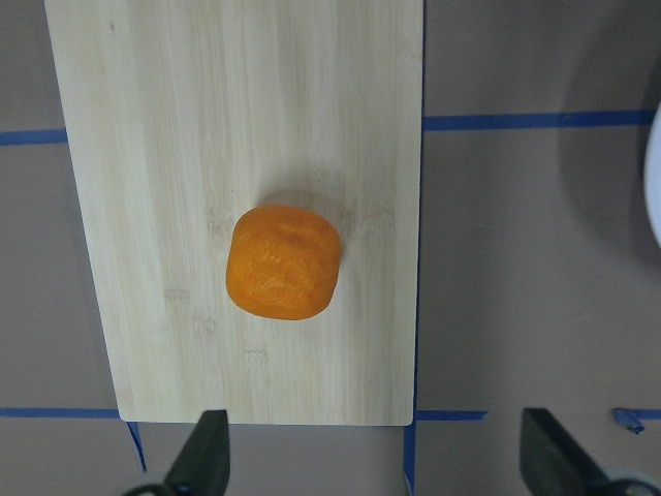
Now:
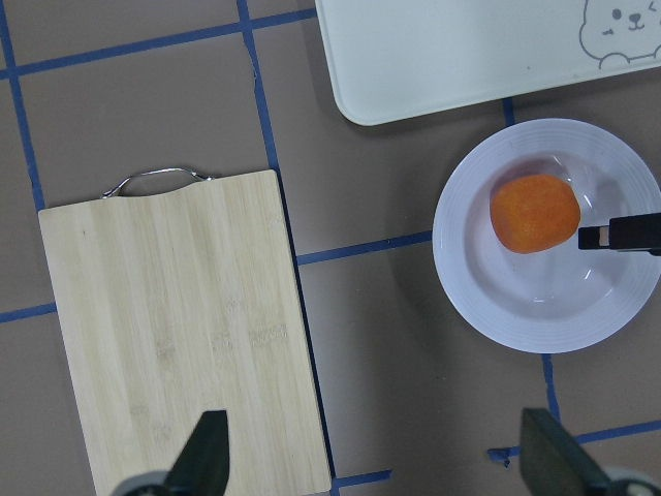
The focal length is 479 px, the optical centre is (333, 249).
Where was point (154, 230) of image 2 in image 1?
[221, 40]
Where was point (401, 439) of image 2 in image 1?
[508, 380]
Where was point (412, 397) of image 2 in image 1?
[538, 332]
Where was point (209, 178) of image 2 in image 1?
out of view
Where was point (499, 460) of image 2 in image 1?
[625, 422]
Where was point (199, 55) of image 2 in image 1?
out of view
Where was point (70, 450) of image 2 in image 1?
[83, 327]
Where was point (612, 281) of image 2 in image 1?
out of view
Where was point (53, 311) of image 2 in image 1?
[62, 141]
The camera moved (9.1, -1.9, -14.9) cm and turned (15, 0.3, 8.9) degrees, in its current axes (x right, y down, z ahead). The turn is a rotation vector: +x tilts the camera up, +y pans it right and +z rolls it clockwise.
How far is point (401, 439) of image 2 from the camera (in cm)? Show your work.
In image 1: (508, 380)
Lens distortion: small
Without the rotation = (508, 380) rotated by (-15, -0.3, -8.9) degrees = (554, 494)
Parallax in x = 554 - 401 = 153 px
Pixels from centre = 554 - 333 = 221 px
Depth = (focal length × move right - pixels from centre × move ahead) / parallax = (479 × 9.1 - 221 × (-14.9)) / 153 = (4358.9 - (-3292.9)) / 153 = 7651.8 / 153 = 50.0 cm
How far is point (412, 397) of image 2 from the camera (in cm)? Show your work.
In image 1: (538, 332)
Lens distortion: small
Without the rotation = (538, 332) rotated by (-15, -0.3, -8.9) degrees = (572, 433)
Parallax in x = 572 - 412 = 160 px
Pixels from centre = 572 - 333 = 239 px
Depth = (focal length × move right - pixels from centre × move ahead) / parallax = (479 × 9.1 - 239 × (-14.9)) / 160 = (4358.9 - (-3561.1)) / 160 = 7920 / 160 = 49.5 cm
